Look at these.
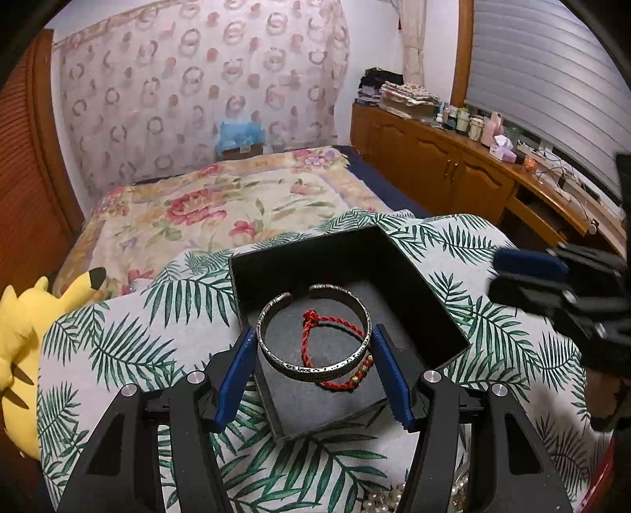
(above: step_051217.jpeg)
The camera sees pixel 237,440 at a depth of 13.1 centimetres.
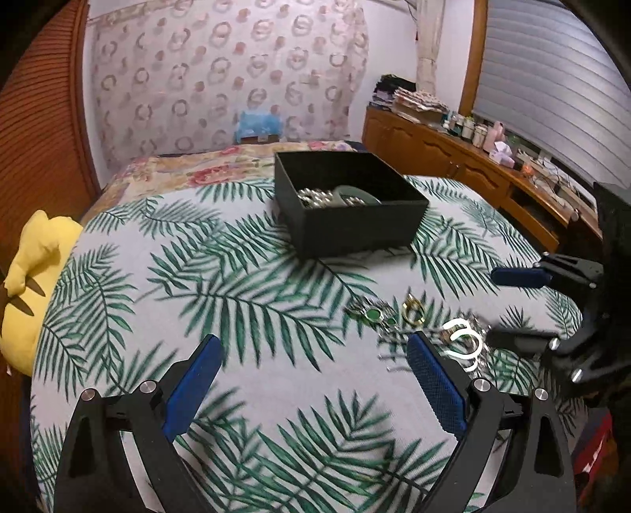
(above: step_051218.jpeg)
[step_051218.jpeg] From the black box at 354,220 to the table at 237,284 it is 11.1 centimetres.
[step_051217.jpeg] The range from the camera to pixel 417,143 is 131.6 centimetres.
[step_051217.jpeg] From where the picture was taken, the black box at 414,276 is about 17.2 centimetres away.
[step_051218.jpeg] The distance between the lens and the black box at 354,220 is 19.9 centimetres.
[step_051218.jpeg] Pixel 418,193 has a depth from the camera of 22.2 centimetres.
